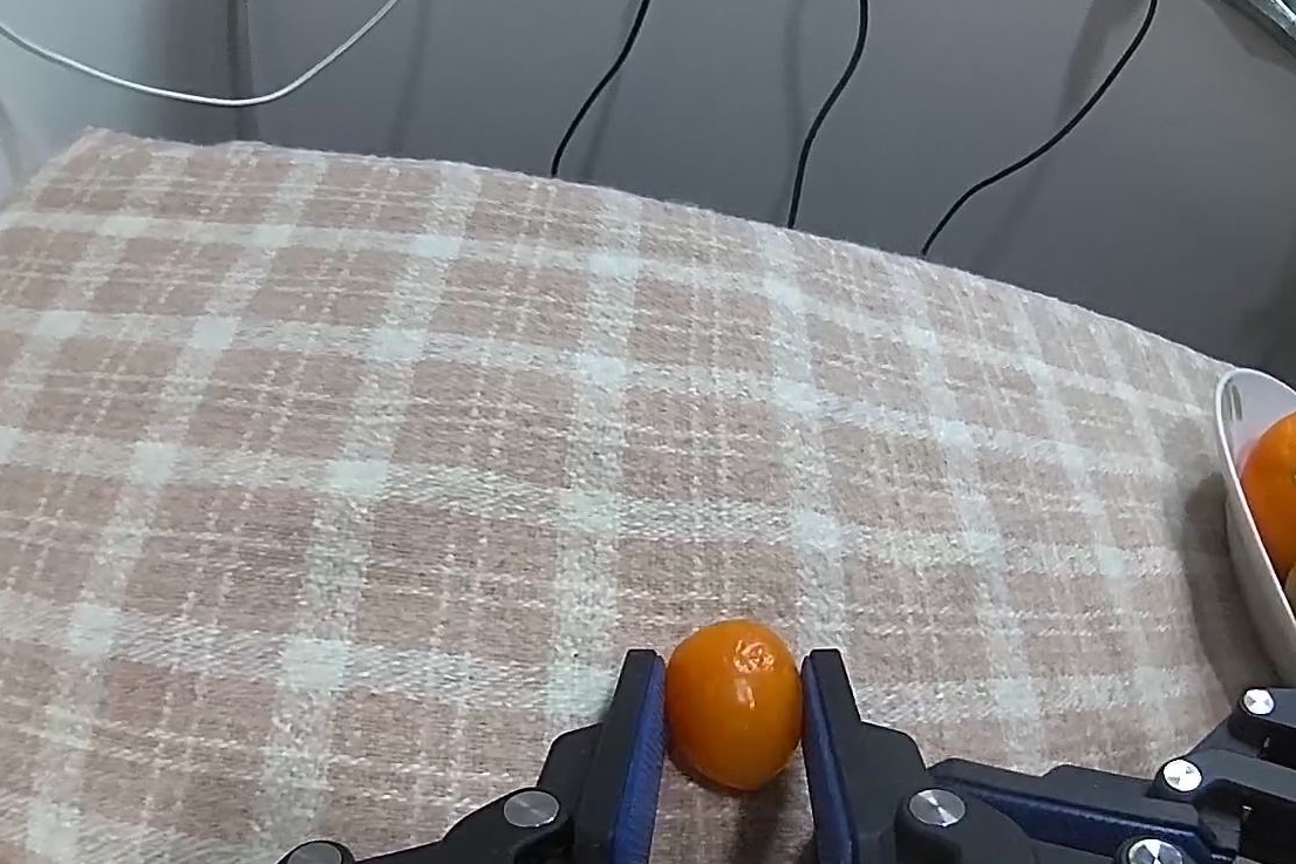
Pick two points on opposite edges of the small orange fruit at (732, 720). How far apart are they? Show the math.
Actual span ≈ 2.9 cm
Endpoints: (732, 621), (732, 788)
Span in the image = 788 - 621 = 167 px
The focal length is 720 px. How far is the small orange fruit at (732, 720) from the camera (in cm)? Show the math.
Distance from the camera = focal length * actual span / span in the image = 720 * 2.9 / 167 = 12.5 cm
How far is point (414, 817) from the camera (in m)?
0.099
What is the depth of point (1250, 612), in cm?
19.4
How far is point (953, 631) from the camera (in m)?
0.157
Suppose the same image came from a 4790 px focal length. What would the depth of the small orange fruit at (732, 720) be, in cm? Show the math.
Distance from the camera = focal length * actual span / span in the image = 4790 * 2.9 / 167 = 83.2 cm
